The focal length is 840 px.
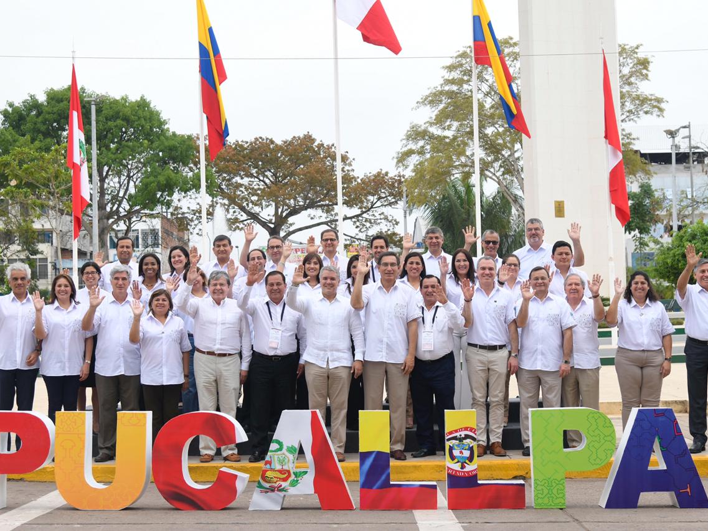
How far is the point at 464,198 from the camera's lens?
1199 inches

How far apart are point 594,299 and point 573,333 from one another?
393 millimetres

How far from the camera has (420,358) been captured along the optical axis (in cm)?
836

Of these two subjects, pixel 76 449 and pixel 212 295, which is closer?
pixel 76 449

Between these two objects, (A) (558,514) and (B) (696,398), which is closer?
(A) (558,514)

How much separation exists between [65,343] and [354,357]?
292cm

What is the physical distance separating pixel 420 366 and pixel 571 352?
60.4 inches

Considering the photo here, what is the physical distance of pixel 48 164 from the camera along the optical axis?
39.1 meters

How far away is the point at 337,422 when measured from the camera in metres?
8.29

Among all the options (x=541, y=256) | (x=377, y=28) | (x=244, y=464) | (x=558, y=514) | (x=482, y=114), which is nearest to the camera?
(x=558, y=514)

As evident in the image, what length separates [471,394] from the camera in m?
8.86

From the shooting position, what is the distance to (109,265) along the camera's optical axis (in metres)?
9.79

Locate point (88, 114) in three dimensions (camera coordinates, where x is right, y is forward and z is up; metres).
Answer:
(-14.18, 45.04, 8.09)

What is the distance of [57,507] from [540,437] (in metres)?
4.01

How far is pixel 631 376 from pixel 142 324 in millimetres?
4888

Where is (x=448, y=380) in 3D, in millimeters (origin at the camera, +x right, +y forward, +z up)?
(939, 8389, -1144)

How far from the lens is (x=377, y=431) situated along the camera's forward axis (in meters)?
6.84

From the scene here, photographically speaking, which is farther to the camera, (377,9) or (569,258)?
(377,9)

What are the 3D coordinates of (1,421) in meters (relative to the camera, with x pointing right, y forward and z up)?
(-2.90, 6.94, -1.29)

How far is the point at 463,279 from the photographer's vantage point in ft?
27.7

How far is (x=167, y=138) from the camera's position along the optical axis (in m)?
44.2

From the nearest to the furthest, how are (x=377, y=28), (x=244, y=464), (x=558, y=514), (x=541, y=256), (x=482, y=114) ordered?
(x=558, y=514) → (x=244, y=464) → (x=541, y=256) → (x=377, y=28) → (x=482, y=114)

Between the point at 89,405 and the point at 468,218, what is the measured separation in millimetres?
20296
